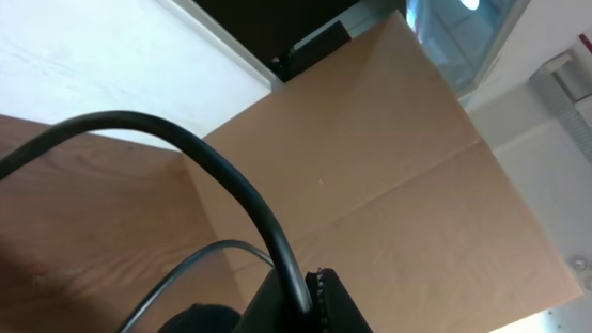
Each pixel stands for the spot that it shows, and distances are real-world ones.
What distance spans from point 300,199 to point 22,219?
0.61 m

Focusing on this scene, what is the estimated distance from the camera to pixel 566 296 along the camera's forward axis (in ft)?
2.51

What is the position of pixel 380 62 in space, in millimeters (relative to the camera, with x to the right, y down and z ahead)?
(226, -277, 917)

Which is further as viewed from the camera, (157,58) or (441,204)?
(441,204)

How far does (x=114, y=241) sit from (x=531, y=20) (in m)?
1.93

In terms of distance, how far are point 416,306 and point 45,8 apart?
94.2cm

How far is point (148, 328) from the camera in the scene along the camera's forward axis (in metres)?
0.67

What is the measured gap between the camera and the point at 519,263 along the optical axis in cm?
79.6

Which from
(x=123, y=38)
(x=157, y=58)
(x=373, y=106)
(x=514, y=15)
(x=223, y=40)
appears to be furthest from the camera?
(x=514, y=15)

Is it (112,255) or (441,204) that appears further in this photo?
(441,204)

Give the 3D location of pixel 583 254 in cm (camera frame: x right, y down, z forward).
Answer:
(230.6, 70.6, 270.4)

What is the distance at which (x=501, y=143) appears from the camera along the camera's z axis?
9.796 ft

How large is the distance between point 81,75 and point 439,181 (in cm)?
80.6

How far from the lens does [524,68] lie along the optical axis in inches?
99.93

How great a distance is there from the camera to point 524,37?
1.81 m

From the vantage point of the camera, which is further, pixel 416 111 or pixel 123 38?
pixel 416 111

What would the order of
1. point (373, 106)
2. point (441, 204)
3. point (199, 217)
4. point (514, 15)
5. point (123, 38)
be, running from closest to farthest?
point (123, 38), point (441, 204), point (373, 106), point (199, 217), point (514, 15)

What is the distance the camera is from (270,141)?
101.2 cm

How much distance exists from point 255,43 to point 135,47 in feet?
1.12

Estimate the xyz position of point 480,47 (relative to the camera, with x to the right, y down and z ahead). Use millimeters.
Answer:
(1033, -668, 1910)

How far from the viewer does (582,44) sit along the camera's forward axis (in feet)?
7.96

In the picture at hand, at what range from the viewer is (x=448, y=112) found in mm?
857

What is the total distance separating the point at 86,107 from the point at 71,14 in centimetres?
24.4
